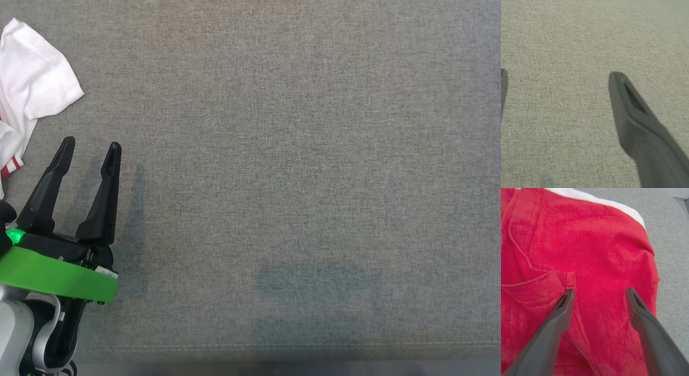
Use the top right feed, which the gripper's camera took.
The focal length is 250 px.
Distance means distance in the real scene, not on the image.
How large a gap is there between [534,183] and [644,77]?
5.92 inches

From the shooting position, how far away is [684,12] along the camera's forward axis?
436 mm

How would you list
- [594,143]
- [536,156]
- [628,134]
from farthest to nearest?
1. [594,143]
2. [536,156]
3. [628,134]

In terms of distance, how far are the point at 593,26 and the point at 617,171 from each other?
0.16 metres

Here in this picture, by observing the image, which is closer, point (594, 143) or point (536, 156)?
point (536, 156)

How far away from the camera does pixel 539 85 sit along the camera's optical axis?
0.20 meters

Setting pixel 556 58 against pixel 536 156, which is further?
pixel 556 58

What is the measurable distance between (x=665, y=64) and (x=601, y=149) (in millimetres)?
143

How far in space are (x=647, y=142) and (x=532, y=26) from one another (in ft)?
0.63

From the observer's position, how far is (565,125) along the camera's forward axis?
0.18 meters

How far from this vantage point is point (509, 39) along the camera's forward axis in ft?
0.69

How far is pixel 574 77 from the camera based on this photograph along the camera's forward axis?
21.6cm

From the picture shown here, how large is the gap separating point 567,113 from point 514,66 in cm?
5.7

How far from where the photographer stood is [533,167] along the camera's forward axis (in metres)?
0.16

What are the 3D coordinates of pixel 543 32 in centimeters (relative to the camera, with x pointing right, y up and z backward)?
(-4.9, 6.0, -23.7)

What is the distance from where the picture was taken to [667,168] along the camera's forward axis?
72 millimetres

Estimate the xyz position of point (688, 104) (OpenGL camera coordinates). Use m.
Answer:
(0.087, -0.008, -0.259)

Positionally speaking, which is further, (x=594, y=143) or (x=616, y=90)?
(x=594, y=143)

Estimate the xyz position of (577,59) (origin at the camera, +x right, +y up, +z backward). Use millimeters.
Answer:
(-16, 32, -232)

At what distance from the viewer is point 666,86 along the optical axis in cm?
26.1

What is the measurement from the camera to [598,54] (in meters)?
0.25

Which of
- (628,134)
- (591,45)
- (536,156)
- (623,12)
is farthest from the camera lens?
(623,12)

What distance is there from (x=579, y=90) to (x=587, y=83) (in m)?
0.01
